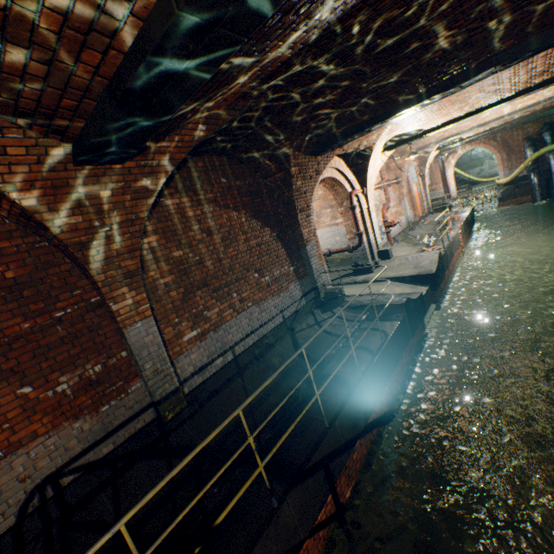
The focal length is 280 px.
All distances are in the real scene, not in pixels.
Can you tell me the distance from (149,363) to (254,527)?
2.55 meters

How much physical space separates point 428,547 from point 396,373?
3722mm

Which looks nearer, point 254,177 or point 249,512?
point 249,512

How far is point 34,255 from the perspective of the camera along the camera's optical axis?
3.56m

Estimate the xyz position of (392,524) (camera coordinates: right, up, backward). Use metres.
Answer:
(2.20, -4.71, -5.28)

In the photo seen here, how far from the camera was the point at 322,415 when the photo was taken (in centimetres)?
434

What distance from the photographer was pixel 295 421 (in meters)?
3.57

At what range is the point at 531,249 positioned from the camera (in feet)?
70.3

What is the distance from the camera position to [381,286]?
986 centimetres

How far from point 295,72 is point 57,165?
300 centimetres

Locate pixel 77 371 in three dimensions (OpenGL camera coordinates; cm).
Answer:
(-271, -129, -377)

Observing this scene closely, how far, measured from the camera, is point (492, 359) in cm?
1126

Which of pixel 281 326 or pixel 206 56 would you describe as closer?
pixel 206 56

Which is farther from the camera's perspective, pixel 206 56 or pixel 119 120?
pixel 119 120

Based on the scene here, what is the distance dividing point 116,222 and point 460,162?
3938cm

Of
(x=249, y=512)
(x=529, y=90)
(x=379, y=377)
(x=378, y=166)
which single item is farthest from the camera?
(x=378, y=166)

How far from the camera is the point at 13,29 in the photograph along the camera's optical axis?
163 cm

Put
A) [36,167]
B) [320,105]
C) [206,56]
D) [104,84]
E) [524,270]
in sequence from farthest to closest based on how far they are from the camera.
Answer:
[524,270] > [320,105] > [36,167] > [104,84] > [206,56]

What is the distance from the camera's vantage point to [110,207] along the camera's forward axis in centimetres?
366

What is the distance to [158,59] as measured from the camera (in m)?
1.85

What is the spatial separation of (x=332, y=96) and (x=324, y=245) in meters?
8.75

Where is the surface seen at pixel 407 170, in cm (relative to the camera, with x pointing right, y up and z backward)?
(698, 569, -1485)

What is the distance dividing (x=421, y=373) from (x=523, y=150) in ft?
77.6
